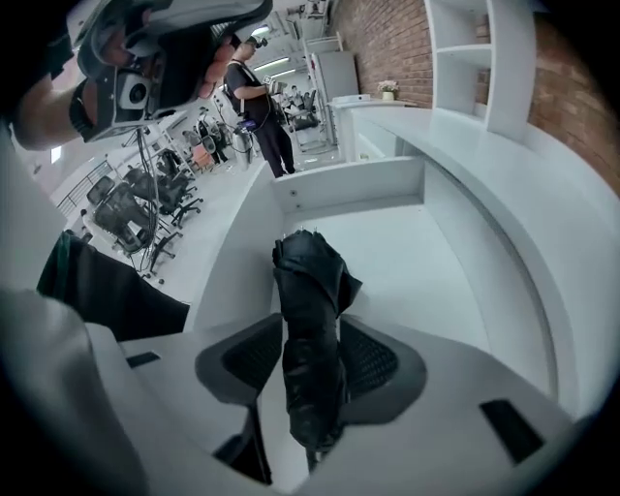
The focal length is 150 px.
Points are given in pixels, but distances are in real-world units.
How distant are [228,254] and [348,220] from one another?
205mm

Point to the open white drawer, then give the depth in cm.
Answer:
[426, 261], 19.0 cm

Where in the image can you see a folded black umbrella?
(308, 311)

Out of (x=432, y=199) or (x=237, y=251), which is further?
(x=432, y=199)

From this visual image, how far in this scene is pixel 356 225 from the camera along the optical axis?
254 millimetres

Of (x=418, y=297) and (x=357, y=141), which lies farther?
(x=357, y=141)

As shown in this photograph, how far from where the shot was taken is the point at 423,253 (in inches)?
7.78

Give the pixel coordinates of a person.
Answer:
(255, 106)

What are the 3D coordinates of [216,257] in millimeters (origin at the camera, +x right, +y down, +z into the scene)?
(-97, 12, 131)

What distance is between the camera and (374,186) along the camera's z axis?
25.9 centimetres

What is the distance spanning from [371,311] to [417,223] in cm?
17.4

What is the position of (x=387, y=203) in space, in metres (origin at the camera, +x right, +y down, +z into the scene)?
(0.147, -0.082, 0.264)

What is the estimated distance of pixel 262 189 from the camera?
0.237 metres

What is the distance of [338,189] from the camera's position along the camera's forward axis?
10.69 inches

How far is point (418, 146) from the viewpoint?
0.154m

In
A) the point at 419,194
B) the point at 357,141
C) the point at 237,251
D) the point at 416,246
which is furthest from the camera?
the point at 357,141

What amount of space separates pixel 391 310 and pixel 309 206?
9.47 inches

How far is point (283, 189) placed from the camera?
27.8 centimetres

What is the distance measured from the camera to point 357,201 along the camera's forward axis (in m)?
0.285

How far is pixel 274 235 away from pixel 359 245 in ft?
0.489
